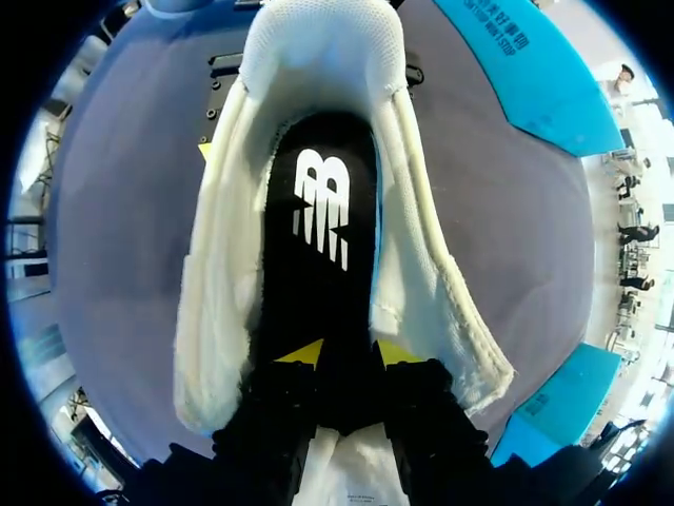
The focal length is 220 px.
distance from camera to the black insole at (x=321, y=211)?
Looking through the camera, the black insole at (x=321, y=211) is about 10.5 cm away.
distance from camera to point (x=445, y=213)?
Looking through the camera, point (x=445, y=213) is about 16.2 cm away.
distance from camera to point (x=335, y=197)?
Looking through the camera, point (x=335, y=197) is about 10.4 cm away.
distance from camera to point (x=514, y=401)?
Looking through the camera, point (x=514, y=401) is about 20.9 cm away.
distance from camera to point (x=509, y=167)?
Looking through the camera, point (x=509, y=167) is about 17.8 cm away.
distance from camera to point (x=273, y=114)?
Looking through the camera, point (x=273, y=114) is about 7.8 cm away.
